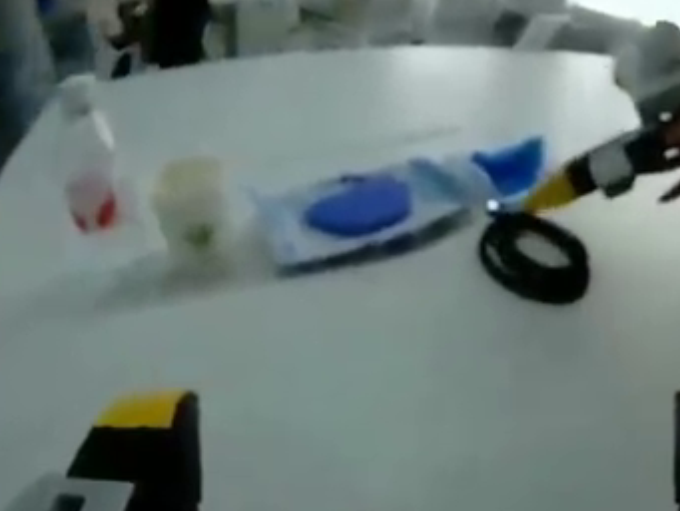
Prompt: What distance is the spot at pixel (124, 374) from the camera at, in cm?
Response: 27.1 cm.

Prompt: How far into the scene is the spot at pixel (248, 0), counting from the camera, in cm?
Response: 259.5 cm.

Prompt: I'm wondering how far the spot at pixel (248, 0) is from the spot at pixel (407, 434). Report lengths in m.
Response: 3.107 m.

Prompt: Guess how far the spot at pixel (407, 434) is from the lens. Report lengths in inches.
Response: 9.4 in.

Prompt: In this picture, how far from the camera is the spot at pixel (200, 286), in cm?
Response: 34.5 cm.

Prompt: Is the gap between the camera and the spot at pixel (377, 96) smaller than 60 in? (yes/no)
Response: Yes.

